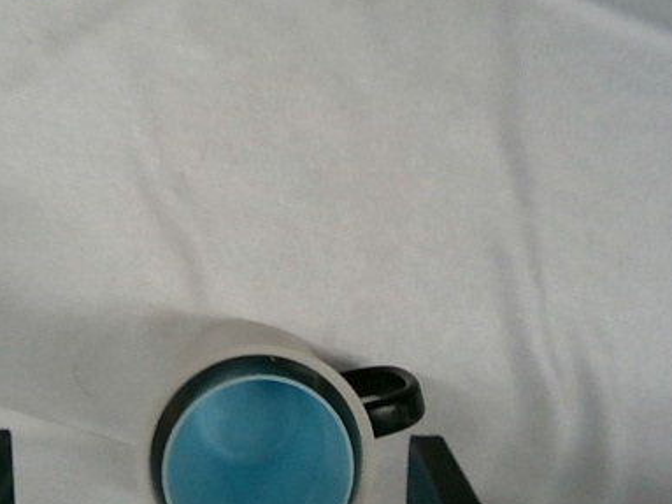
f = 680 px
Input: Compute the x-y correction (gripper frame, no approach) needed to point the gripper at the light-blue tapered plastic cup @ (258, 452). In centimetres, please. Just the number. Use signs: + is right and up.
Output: +1.2, -6.9
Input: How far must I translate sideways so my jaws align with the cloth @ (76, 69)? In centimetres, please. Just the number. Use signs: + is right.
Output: -8.0
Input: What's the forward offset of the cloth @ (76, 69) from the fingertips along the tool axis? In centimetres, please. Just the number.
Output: 18.8
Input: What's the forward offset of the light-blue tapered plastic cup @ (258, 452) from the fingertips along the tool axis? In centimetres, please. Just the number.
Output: 15.8
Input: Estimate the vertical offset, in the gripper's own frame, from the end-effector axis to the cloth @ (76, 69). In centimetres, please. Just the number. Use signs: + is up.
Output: +11.7
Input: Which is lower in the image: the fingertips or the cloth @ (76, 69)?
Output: the fingertips
